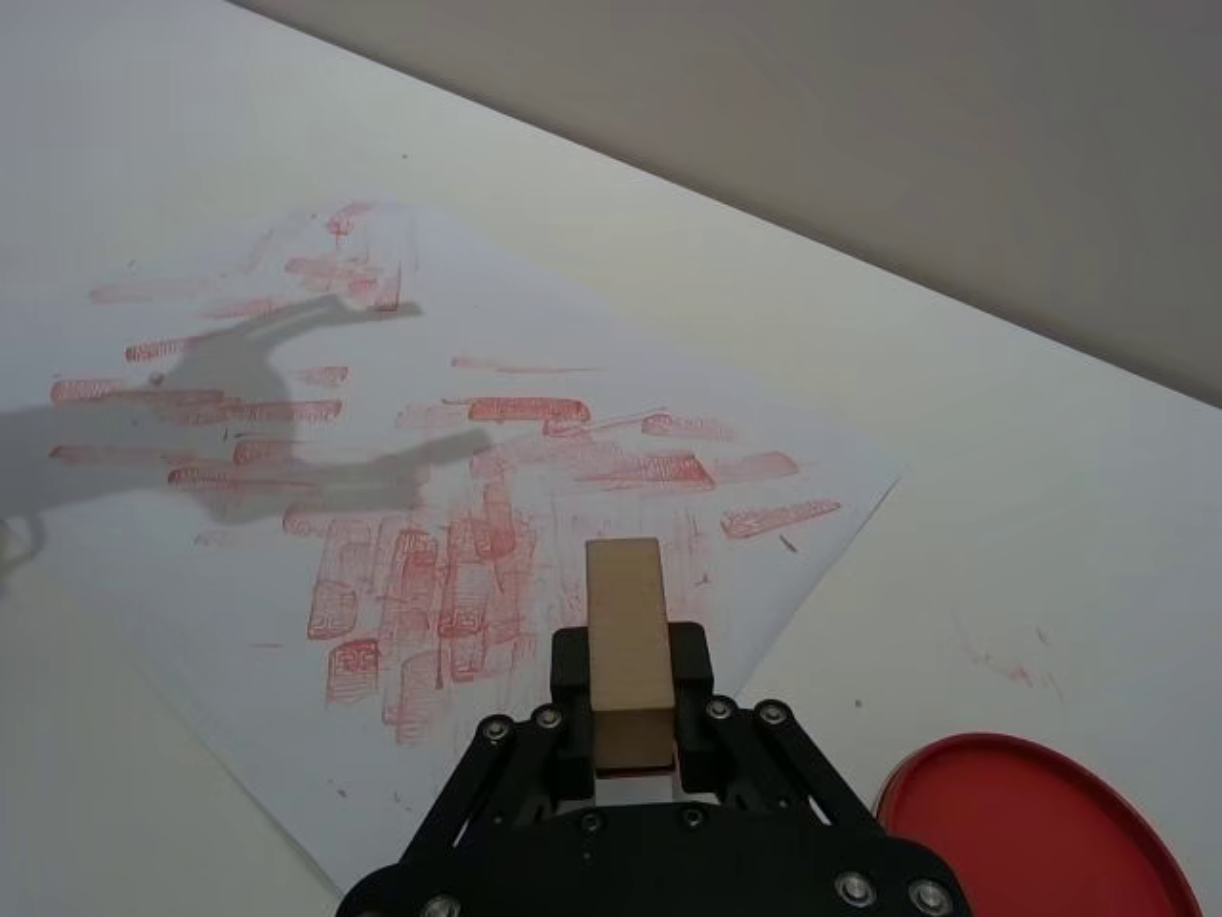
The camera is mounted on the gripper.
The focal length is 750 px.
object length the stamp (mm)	50
